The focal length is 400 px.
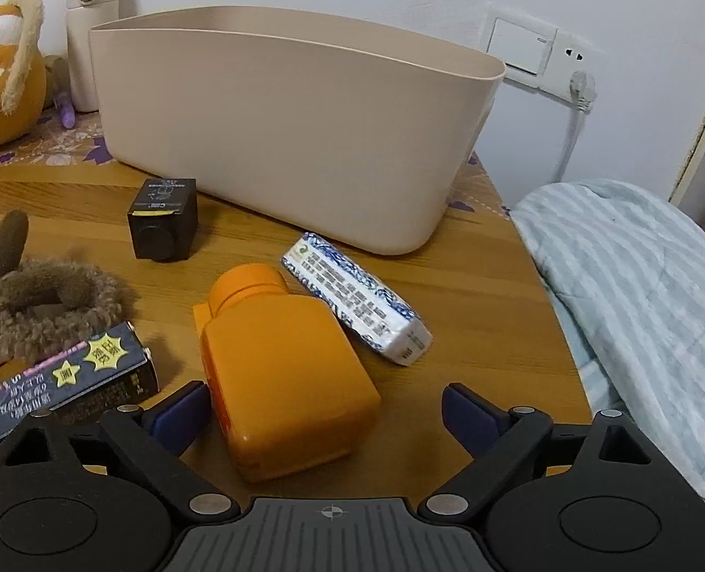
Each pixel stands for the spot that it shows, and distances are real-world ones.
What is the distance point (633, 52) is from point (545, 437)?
54.5 cm

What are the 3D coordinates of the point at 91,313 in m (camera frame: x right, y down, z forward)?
(-0.115, 0.012, 0.151)

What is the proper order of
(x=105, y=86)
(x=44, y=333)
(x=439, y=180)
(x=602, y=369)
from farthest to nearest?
(x=602, y=369), (x=105, y=86), (x=439, y=180), (x=44, y=333)

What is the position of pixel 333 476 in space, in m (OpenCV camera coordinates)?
(-0.007, 0.073, 0.141)

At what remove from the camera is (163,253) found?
0.667ft

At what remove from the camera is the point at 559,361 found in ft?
0.680

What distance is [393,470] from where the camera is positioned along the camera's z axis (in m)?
0.147

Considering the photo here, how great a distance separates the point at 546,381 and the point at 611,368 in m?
0.103

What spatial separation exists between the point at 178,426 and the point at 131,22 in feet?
1.097

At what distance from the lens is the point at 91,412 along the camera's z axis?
0.127 m

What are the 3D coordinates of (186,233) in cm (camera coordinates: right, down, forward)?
(-9.1, -2.9, 20.6)

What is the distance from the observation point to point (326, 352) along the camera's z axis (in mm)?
137

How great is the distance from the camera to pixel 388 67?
156 mm

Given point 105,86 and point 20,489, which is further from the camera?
point 105,86

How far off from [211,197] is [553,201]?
1.054 ft

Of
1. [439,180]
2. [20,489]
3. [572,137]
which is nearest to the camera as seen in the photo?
[20,489]

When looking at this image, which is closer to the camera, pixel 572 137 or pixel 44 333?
pixel 44 333

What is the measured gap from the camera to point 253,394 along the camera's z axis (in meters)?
0.120

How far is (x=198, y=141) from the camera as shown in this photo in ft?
0.733

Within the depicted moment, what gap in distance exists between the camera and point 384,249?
234 mm

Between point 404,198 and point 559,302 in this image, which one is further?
point 559,302

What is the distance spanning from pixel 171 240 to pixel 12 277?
8.8 centimetres

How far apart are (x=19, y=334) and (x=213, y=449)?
0.096 metres
